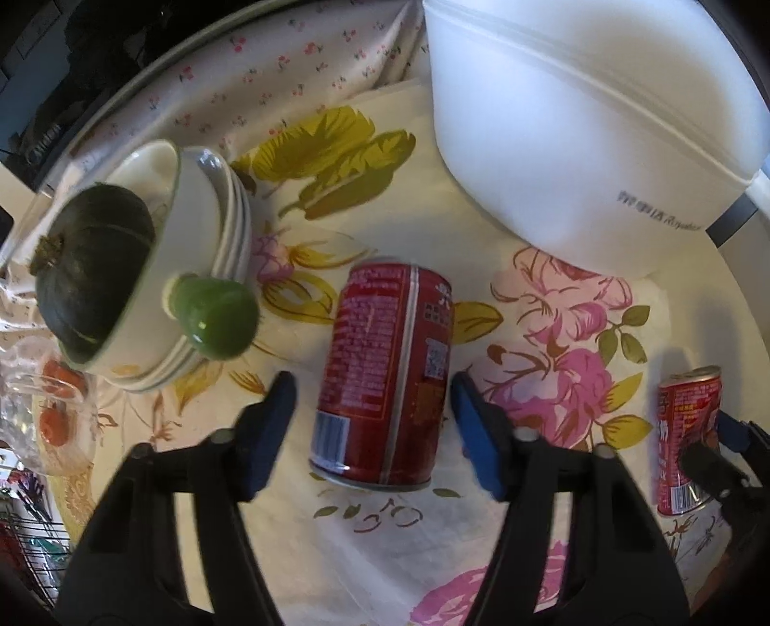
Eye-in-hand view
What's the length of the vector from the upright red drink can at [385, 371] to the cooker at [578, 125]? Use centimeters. 10.6 cm
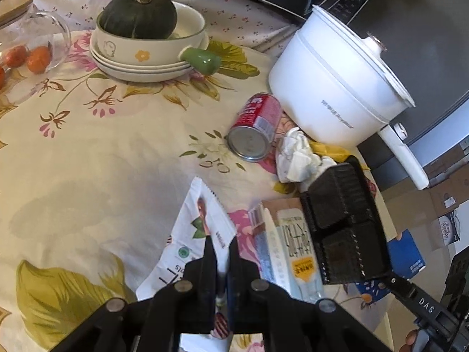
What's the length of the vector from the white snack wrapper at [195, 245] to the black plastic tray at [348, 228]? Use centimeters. 12.0 cm
